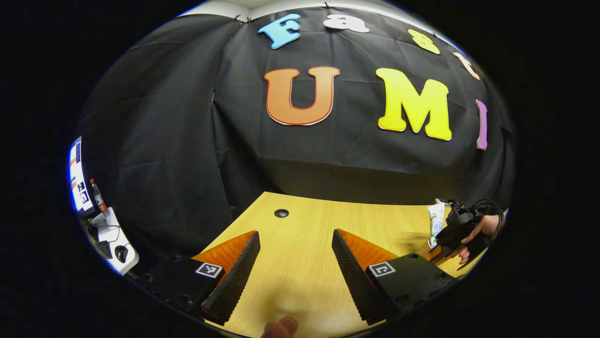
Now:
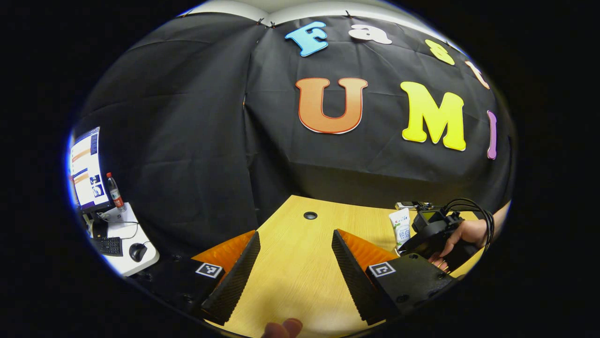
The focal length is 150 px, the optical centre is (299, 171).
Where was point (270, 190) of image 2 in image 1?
[242, 188]
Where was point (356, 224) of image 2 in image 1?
[331, 221]
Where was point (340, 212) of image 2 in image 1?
[314, 208]
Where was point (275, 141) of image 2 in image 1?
[243, 136]
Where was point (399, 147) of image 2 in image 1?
[375, 137]
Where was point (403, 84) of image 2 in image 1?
[379, 71]
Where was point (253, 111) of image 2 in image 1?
[221, 107]
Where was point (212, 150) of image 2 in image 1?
[182, 149]
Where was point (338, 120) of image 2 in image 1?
[307, 110]
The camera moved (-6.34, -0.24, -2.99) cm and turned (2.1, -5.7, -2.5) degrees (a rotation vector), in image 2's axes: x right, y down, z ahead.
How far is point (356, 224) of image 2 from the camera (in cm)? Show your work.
Match in image 1: (331, 221)
Lens distortion: too large to triangulate
Depth ≈ 50.5 cm
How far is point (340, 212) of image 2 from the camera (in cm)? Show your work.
Match in image 1: (314, 208)
Lens distortion: too large to triangulate
Depth ≈ 58.7 cm
